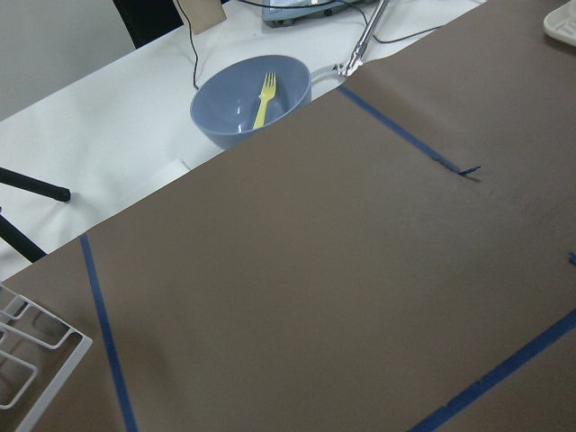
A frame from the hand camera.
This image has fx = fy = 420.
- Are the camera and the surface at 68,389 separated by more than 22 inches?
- no
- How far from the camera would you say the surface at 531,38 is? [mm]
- about 537 millimeters
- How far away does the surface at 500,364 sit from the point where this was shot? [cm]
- about 32.2 centimeters
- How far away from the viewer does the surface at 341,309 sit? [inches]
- about 15.1 inches
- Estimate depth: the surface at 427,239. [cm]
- about 40.4 centimeters
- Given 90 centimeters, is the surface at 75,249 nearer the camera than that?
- yes
